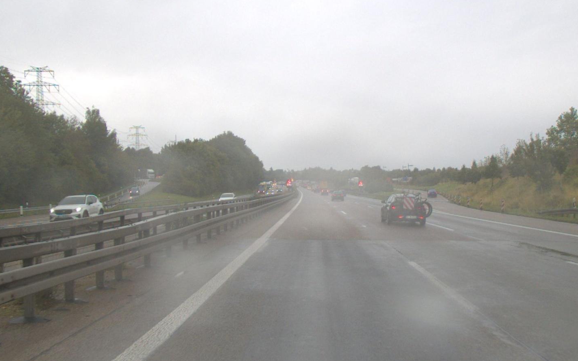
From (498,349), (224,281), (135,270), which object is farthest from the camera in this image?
(135,270)

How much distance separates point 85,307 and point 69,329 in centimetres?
132

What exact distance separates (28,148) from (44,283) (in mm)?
76596

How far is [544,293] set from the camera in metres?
9.18

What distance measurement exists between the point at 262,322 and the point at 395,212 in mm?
22661

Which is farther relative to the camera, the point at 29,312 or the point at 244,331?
the point at 29,312

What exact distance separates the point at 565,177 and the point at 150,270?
170 ft

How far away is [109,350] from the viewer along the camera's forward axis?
6257 mm

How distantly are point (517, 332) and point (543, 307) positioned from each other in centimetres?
161

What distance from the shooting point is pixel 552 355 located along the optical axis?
589 centimetres

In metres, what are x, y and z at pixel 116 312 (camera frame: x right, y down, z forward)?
(-2.17, 1.58, 8.37)

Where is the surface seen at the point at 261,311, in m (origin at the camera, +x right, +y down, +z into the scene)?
(-0.34, 1.56, 8.23)

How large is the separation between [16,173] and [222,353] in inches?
3052

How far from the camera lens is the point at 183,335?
6.86 meters

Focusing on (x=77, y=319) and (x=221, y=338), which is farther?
(x=77, y=319)

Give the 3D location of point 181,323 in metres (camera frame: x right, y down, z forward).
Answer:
(-1.22, 1.56, 7.55)

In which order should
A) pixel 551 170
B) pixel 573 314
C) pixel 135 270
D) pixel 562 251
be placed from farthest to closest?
pixel 551 170
pixel 562 251
pixel 135 270
pixel 573 314

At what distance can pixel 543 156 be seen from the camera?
56507mm

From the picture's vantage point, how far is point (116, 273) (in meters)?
11.9

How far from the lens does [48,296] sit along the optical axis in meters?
9.18

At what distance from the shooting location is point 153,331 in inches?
281

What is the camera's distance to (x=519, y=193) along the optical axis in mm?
65060
